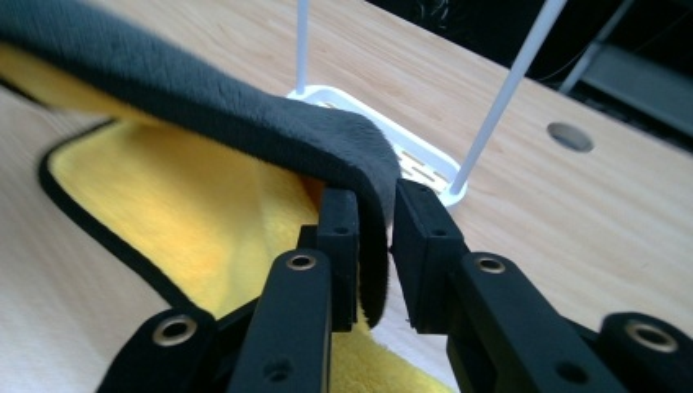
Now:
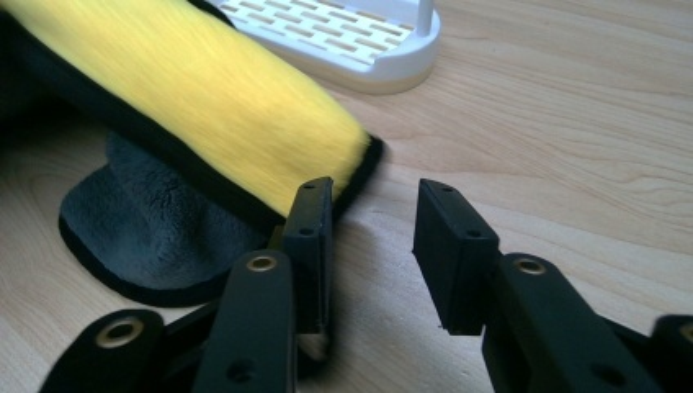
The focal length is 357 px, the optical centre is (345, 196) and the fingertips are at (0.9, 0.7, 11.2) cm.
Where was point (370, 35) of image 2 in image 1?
[411, 175]
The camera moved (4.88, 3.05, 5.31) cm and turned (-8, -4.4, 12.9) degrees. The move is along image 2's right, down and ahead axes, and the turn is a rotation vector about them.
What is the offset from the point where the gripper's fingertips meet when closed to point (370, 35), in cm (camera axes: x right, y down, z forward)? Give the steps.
Same point in image 1: (411, 175)
Lens distortion: small
Corrected for the turn = (411, 175) rotated by (8, 4.4, -12.9) degrees = (429, 106)
Shift in y = 106 − 35 = 71 px
Pixels from centre = 106 − 196 = -90 px
Depth = (focal length × move down − pixels from centre × move ahead) ÷ shift = (357 × 3.05 − (-90) × 5.31) ÷ 71 = (1088.85 − (-477.9)) ÷ 71 = 1566.75 ÷ 71 = 22.1 cm
Right of the camera = (x − centre x) × depth ÷ focal length = (370 − 345) × 22.1 ÷ 357 = 1.5 cm
Down from the camera = (y − centre y) × depth ÷ focal length = (35 − 196) × 22.1 ÷ 357 = -10.0 cm
Offset = (right, down, depth) − fingertips = (1.5, -10.0, 22.1) − (0.9, 0.7, 11.2) = (0.6, -10.7, 10.9) cm
Between the fingers? no
